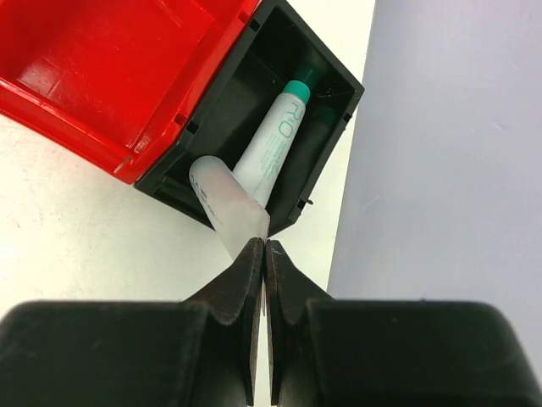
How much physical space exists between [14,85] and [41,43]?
0.054 meters

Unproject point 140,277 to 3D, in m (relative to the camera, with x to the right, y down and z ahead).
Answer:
(-0.119, 0.070, 0.307)

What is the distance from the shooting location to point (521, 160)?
28.6 centimetres

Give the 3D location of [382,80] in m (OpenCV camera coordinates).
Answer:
(0.144, -0.154, 0.422)

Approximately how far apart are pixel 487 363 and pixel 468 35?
400 mm

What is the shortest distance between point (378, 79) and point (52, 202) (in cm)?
38.7

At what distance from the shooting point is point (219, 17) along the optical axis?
11.02 inches

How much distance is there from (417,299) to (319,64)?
25.8cm

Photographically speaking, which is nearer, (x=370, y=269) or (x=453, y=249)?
(x=453, y=249)

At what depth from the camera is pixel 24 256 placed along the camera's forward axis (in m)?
0.259

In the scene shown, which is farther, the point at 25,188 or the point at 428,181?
the point at 428,181

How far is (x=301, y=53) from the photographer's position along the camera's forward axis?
0.295 metres

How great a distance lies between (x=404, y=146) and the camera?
0.388 meters

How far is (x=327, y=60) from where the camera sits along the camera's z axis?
0.286 m

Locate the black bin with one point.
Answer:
[222, 101]

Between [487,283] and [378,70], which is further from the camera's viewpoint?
[378,70]

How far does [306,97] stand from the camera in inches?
13.09

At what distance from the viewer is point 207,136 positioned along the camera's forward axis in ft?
1.033
